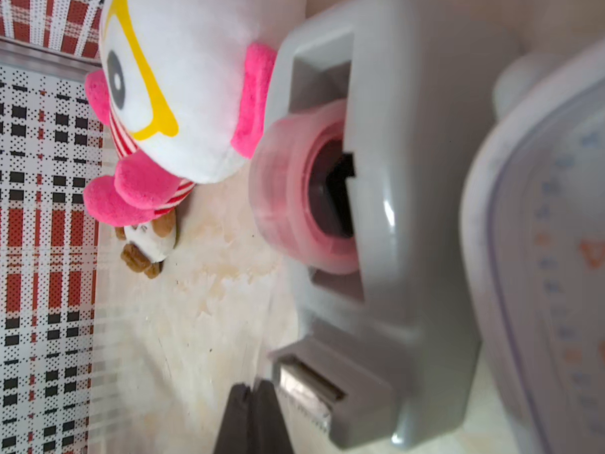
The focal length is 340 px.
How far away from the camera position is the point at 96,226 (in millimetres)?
645

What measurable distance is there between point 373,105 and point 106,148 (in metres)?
0.618

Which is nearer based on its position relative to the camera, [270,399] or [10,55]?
[270,399]

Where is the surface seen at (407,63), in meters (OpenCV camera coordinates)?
(0.022, -0.032, 0.076)

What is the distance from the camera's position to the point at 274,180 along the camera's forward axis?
0.085 meters

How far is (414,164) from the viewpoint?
78 millimetres

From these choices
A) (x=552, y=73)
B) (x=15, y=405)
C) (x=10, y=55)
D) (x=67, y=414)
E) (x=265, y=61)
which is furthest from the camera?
(x=67, y=414)

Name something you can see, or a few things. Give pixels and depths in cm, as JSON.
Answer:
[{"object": "grey tape dispenser", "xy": [400, 248], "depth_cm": 8.2}, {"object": "pink tape roll", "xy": [300, 195], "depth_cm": 8.2}]

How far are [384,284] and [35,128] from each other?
0.730 meters

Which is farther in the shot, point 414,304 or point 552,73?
point 414,304

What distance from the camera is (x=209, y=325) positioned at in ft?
0.774

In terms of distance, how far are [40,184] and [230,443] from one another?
709 mm

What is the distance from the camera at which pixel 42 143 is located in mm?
568

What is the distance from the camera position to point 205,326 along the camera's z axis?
0.241 m

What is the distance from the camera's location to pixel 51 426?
621 mm

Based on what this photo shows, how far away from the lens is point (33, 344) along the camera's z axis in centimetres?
58.6

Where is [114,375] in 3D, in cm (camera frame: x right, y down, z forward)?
(-27.5, 20.2, 45.4)

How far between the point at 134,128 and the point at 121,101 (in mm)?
11
